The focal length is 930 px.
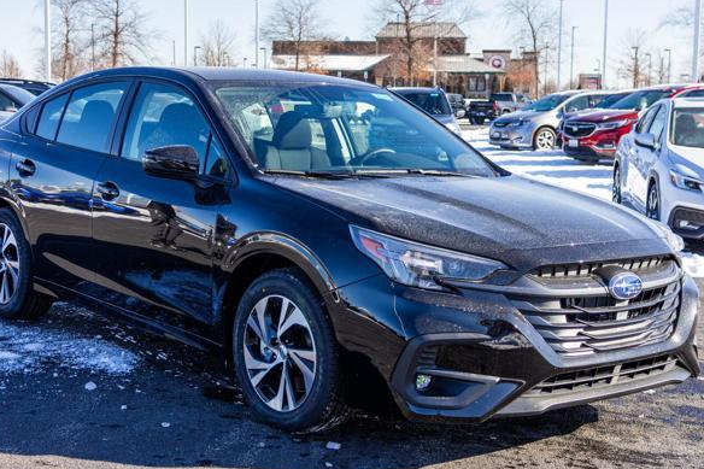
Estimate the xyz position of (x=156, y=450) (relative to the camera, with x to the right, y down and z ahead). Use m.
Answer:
(-0.79, 0.87, 3.74)

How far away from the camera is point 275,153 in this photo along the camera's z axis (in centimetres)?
440

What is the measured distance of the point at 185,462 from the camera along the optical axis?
3621 mm

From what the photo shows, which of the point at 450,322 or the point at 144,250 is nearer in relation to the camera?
the point at 450,322

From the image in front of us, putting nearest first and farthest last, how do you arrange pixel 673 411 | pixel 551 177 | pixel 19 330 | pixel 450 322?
pixel 450 322
pixel 673 411
pixel 19 330
pixel 551 177

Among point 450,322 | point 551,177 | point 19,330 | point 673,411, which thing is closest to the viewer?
point 450,322

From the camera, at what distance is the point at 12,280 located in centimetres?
572

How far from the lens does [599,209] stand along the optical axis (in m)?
4.34

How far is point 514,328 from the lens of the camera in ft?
11.2

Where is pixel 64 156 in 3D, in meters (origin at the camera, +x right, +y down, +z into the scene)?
(-1.62, -0.44, 5.23)

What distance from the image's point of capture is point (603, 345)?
363 centimetres

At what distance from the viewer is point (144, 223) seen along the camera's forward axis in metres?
4.53

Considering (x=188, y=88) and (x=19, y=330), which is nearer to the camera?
(x=188, y=88)

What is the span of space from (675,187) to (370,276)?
660 cm

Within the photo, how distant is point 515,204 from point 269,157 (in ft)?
3.80

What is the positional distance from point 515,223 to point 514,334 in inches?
22.9

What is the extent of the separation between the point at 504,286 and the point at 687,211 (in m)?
6.26

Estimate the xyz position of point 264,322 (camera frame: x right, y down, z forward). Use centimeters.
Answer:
(-37, 38, 396)

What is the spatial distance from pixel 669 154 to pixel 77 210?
22.3 ft

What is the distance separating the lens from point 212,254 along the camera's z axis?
4156mm

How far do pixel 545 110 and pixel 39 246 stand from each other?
22554 mm

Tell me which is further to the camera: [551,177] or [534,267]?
[551,177]

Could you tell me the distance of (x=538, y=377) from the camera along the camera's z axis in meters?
3.47
